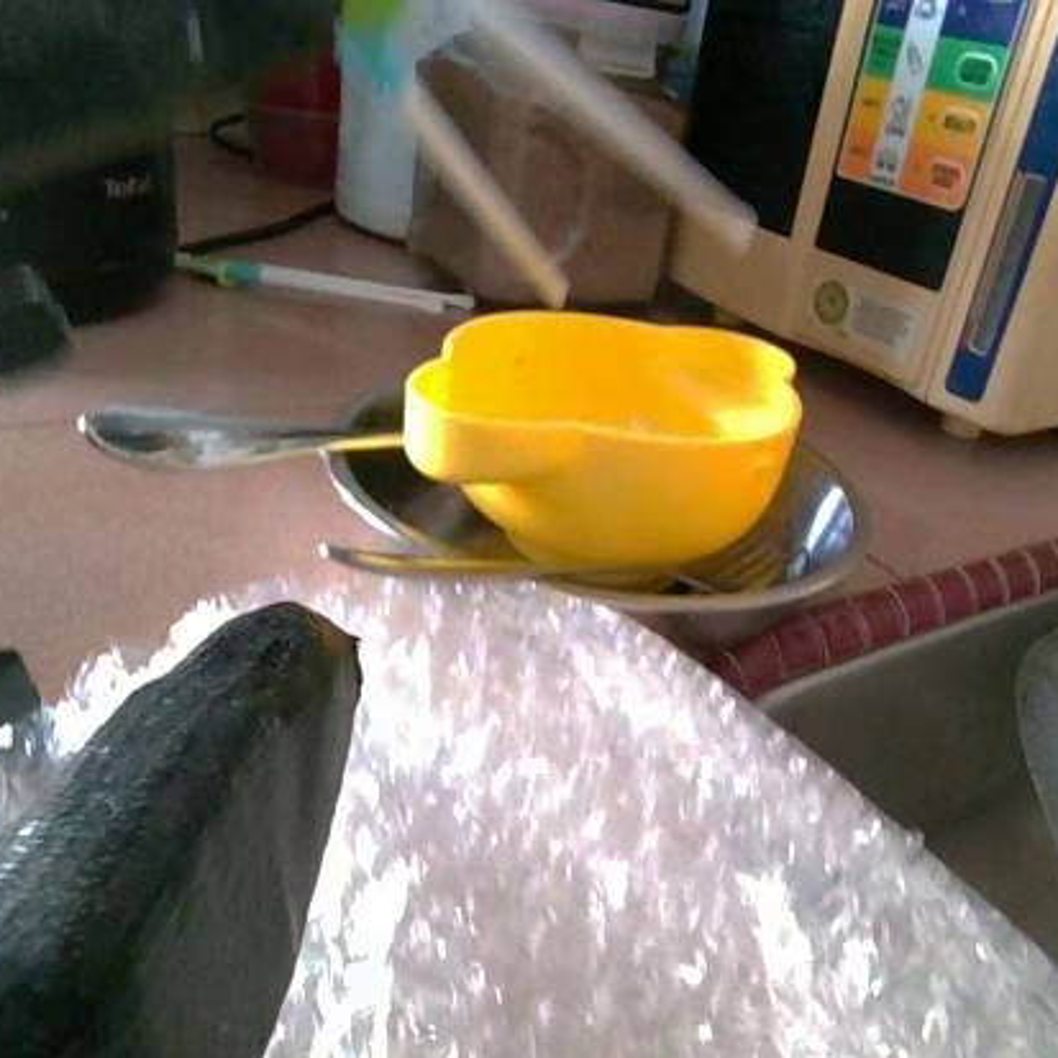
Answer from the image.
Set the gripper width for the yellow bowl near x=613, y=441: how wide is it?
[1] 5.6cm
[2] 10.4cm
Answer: [2] 10.4cm
